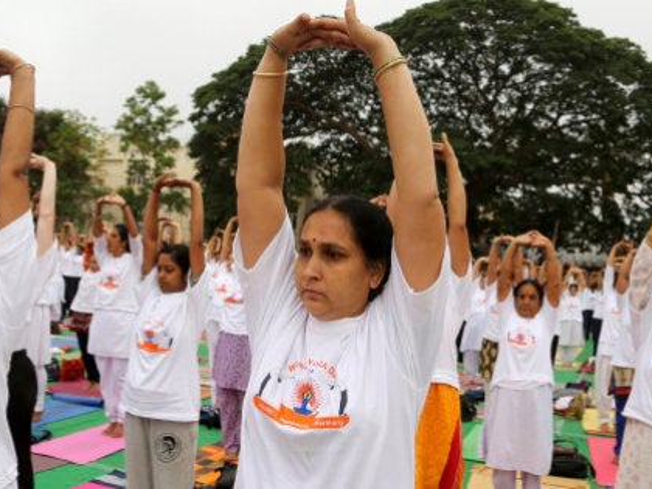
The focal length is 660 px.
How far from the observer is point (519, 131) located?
78.5 ft

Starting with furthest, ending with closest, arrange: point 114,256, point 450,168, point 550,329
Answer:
point 114,256
point 550,329
point 450,168

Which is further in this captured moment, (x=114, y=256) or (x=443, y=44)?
(x=443, y=44)

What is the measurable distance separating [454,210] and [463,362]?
10.1 m

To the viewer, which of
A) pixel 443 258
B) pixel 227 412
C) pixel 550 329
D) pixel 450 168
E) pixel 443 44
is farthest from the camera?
pixel 443 44

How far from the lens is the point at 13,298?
2.49 m

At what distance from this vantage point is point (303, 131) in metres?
25.4

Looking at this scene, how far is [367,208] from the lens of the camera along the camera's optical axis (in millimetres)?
1962

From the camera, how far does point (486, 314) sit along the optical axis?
9.51 m

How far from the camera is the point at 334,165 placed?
2525cm

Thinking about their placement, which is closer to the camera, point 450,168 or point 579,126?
point 450,168

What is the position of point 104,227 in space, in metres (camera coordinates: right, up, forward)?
(-2.58, 0.20, 7.67)

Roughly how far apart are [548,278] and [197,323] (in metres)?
2.76

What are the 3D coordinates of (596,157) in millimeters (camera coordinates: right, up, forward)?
(9773, 3136, 23619)

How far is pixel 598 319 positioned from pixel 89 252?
9986 millimetres

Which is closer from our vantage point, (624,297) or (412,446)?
(412,446)

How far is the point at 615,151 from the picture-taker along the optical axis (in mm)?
23692

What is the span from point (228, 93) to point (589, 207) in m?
14.1

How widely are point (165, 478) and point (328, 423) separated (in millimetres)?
2543

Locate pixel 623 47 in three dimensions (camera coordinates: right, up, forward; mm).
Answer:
(10534, 6986, 23192)

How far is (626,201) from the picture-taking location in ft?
80.3

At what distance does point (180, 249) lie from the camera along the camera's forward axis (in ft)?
15.7

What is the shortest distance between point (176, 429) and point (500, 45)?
21.7 m
